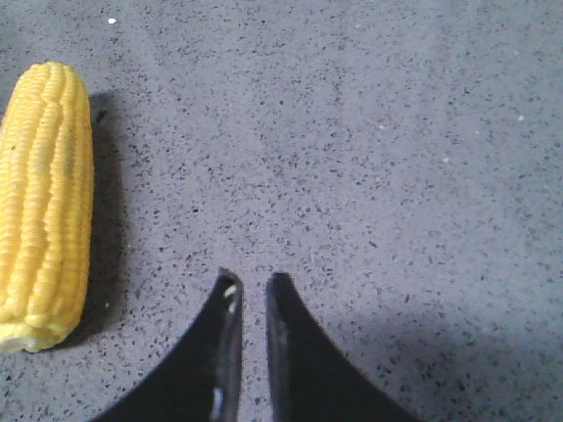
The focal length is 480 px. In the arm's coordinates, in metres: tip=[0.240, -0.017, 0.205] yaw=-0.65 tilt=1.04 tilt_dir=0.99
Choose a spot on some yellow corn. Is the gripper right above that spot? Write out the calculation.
Yellow corn: at (24, 274)
Where the gripper would land: (286, 403)
Error right in the picture ≈ -0.093 m
Error up in the picture ≈ 0.040 m
Picture right, in the arm's axes = (cos(yaw), sin(yaw)) = (cos(-0.65), sin(-0.65)) = (0.796, -0.605)
Picture up, in the arm's axes = (-sin(yaw), cos(yaw)) = (0.605, 0.796)
Move = error right · picture right + error up · picture up = -0.093 · (0.796, -0.605) + 0.040 · (0.605, 0.796) = (-0.050, 0.088) m
New position = tip + move = (0.240, -0.017) + (-0.050, 0.088) = (0.190, 0.071) m
Distance to move = √((-0.050)² + 0.088²) = 0.101 m
Lined up (within 0.02 m)? 0.101 ≥ 0.02, so no
